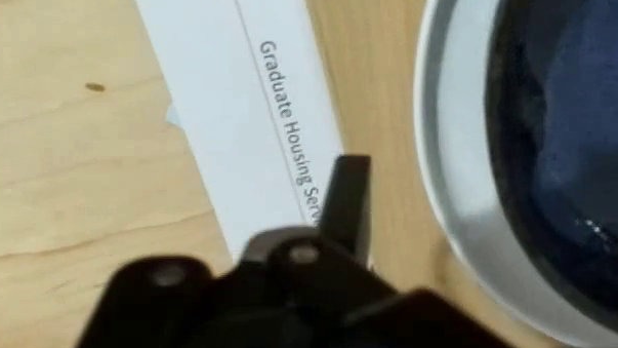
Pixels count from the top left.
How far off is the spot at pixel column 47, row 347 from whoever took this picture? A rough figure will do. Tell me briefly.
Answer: Looks like 371 mm.
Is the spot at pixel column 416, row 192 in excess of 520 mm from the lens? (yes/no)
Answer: No.
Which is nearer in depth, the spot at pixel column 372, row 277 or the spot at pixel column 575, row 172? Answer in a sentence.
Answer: The spot at pixel column 372, row 277 is the nearer one.
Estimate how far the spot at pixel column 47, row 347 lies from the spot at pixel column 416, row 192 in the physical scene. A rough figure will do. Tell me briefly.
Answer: Approximately 186 mm.
